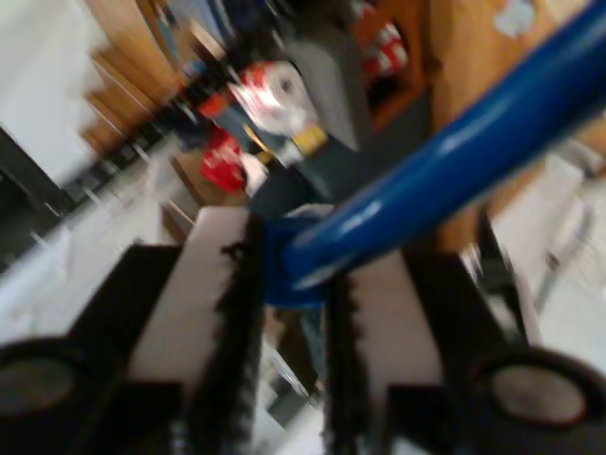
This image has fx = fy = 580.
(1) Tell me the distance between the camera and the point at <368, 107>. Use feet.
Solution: From the look of it, the point at <368, 107> is 5.7 feet from the camera.
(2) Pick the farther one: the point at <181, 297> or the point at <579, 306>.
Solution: In terms of distance to the camera, between the point at <181, 297> and the point at <579, 306> the larger belongs to the point at <579, 306>.
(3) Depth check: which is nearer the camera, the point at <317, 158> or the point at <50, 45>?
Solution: Checking the point at <317, 158> against the point at <50, 45>, the one with less depth is the point at <317, 158>.
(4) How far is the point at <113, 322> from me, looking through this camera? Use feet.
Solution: Relative to the camera, the point at <113, 322> sits at a depth of 0.2 feet.
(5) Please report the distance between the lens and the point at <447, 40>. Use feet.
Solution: The camera depth at the point at <447, 40> is 5.7 feet.
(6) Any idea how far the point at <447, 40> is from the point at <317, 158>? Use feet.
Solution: The vector from the point at <447, 40> to the point at <317, 158> has a length of 1.8 feet.
